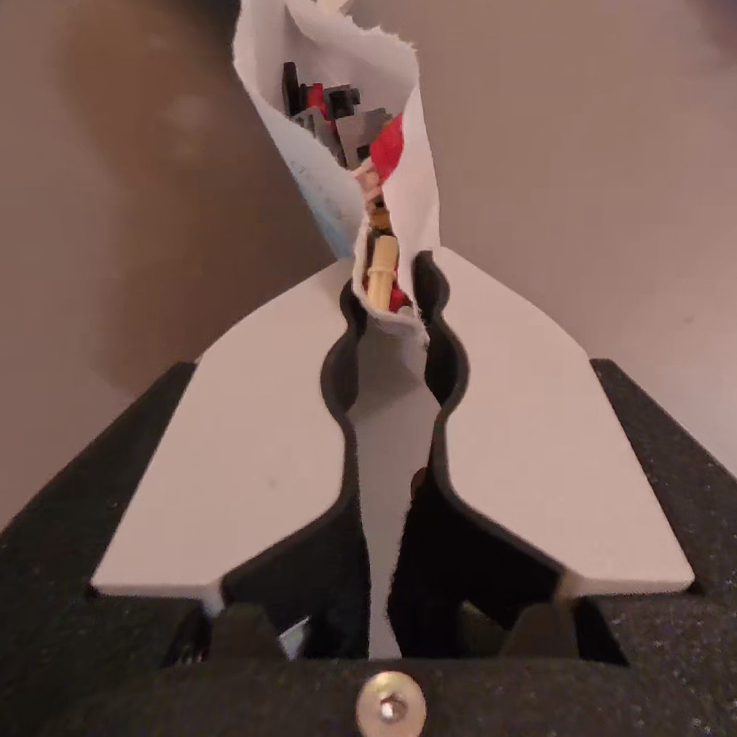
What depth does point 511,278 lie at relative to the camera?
216 millimetres

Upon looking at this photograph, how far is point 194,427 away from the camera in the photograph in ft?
0.28

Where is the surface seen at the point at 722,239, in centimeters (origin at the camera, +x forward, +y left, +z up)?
(21.2, -13.7, 5.1)

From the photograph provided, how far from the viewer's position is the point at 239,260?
0.745 ft

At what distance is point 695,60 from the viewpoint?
0.23 metres

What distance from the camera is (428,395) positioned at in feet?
0.68

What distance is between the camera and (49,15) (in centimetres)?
26.9

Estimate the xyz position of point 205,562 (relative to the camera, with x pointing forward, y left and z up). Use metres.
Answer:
(0.070, 0.018, -0.021)

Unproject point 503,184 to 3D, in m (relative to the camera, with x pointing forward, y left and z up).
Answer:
(0.226, -0.056, 0.076)

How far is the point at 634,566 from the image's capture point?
0.07 m

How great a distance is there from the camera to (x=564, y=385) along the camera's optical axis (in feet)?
0.29

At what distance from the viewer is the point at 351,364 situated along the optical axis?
105 millimetres
